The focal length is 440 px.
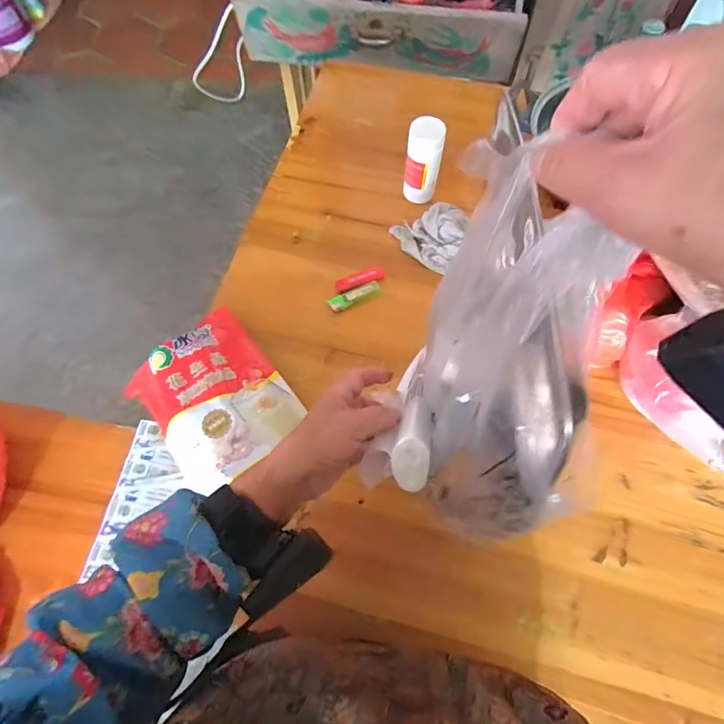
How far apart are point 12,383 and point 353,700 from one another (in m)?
1.44

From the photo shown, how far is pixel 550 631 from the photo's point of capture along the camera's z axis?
1.575ft

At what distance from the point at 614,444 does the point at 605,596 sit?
6.79 inches

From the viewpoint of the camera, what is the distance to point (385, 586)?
521 millimetres

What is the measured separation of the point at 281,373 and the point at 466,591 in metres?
0.34

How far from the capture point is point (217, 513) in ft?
1.01

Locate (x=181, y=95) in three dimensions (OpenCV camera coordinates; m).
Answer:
(-0.818, -1.202, 1.999)

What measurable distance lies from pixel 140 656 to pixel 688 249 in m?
0.35

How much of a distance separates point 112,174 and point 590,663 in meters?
2.28

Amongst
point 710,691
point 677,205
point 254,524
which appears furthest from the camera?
point 710,691

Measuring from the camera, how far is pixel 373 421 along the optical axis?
35.8cm

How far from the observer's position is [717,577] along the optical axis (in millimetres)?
511

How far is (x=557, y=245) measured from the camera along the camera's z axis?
0.649 feet

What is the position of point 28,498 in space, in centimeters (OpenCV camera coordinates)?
(-41.1, 16.8, 53.6)

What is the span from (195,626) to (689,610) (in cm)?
53.3

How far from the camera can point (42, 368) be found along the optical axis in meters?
1.31

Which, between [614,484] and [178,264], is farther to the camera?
[178,264]

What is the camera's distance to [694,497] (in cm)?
54.1

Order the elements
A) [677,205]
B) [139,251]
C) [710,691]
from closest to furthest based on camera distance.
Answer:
[677,205], [710,691], [139,251]

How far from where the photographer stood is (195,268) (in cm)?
162.2

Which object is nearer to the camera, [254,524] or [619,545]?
[254,524]

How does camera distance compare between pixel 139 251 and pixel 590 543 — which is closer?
pixel 590 543

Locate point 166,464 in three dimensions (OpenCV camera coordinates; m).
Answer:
(-0.232, 0.122, 0.520)
